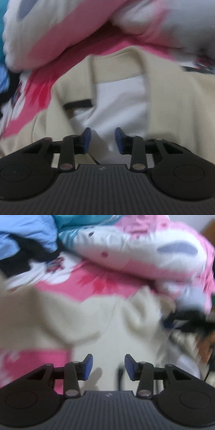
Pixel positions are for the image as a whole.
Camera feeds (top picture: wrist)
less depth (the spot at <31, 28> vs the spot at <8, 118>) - The spot at <31, 28>.
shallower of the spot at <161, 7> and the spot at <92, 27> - The spot at <161, 7>.
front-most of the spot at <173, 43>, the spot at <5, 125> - The spot at <173, 43>.
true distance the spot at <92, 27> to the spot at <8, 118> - 37.2 centimetres.
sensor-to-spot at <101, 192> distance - 4.2 centimetres.
